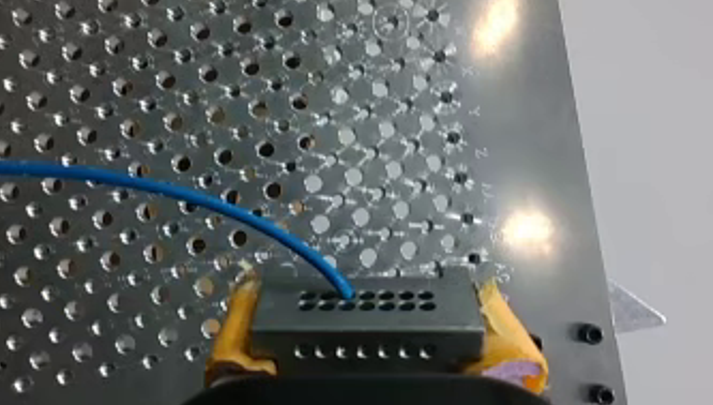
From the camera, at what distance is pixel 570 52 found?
32.6 centimetres

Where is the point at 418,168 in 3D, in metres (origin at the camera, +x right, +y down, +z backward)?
(0.030, -0.016, -0.311)

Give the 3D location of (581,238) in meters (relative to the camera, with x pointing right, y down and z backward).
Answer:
(0.109, 0.018, -0.314)

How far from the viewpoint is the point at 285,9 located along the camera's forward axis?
30.9 centimetres

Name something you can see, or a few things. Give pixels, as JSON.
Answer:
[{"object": "blue cable", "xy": [110, 178]}, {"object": "black multi-hole connector", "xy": [369, 320]}]

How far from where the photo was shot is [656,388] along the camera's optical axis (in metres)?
0.332

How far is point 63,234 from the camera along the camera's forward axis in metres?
0.302

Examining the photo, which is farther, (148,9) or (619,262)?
(619,262)

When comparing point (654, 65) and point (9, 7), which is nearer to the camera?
point (9, 7)

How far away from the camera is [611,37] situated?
0.329 metres

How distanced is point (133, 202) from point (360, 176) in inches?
4.24

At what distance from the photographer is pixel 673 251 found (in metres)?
0.333

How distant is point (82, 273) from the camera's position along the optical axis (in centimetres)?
30.2

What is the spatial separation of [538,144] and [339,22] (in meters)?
0.112

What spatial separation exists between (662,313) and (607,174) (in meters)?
0.077

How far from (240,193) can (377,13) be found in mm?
108

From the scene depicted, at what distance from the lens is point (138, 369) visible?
0.302m
